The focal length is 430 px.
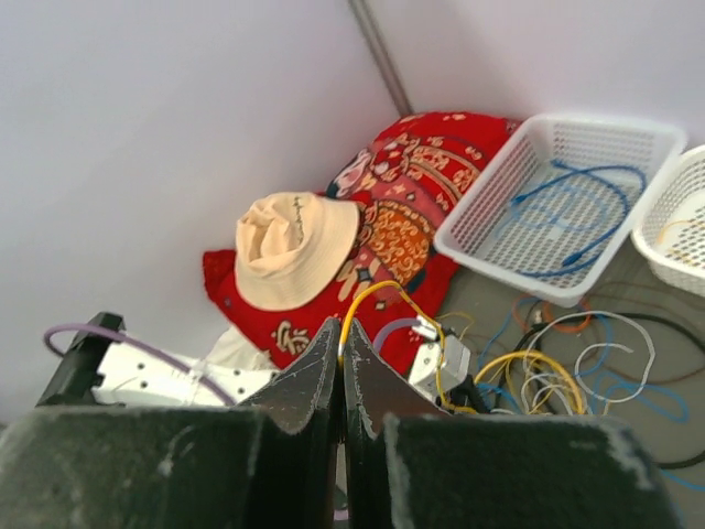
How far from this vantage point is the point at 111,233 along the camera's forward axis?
28.86 inches

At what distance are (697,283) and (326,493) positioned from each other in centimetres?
68.0

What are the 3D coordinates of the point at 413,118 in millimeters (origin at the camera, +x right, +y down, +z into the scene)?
(126, -308, 887)

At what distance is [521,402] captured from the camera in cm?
61.9

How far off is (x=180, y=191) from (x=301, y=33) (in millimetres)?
382

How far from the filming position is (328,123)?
940 millimetres

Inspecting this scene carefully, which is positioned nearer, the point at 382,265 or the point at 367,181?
the point at 382,265

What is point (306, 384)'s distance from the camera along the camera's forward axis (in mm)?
88

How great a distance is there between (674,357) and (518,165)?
41.2 cm

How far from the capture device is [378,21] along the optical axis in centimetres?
89.6

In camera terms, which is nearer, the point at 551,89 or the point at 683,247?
the point at 683,247

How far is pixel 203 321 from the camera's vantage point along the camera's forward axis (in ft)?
2.971

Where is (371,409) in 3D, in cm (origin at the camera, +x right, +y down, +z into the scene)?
(0.3, 2.4, 7.4)

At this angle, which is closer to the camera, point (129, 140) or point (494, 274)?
point (494, 274)

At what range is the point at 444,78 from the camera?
2.978ft

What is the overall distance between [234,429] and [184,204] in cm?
83.1

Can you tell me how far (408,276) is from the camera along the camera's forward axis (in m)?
0.742
